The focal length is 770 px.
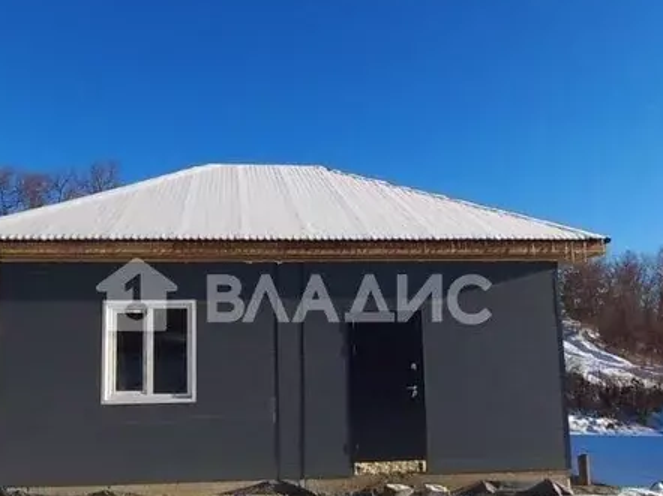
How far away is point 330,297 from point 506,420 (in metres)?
2.51

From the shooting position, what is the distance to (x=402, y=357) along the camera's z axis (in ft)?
31.5

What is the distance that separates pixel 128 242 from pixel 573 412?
18.4 metres

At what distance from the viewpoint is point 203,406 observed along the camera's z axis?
8412 mm

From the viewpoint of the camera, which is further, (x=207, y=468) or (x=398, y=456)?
(x=398, y=456)

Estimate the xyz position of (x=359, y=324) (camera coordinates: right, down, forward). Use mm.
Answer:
(314, 933, 9073)

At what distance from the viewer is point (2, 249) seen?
8.12 metres

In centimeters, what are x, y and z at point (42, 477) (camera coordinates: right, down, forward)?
(-315, 251, 804)

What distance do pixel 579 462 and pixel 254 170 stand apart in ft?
21.5

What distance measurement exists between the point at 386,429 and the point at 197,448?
269 cm

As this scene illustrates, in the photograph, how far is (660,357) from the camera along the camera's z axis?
45.1 m

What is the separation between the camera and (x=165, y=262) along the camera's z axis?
8608 mm

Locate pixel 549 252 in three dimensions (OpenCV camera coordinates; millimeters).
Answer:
(2529, 83, 9097)

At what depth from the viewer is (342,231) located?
29.4 feet

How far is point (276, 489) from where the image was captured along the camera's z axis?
834 cm

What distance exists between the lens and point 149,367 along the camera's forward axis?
8.54 meters

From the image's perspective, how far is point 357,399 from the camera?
31.7 ft

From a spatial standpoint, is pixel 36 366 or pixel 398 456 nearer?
pixel 36 366

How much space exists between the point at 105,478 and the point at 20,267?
8.27 feet

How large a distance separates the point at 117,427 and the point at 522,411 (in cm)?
465
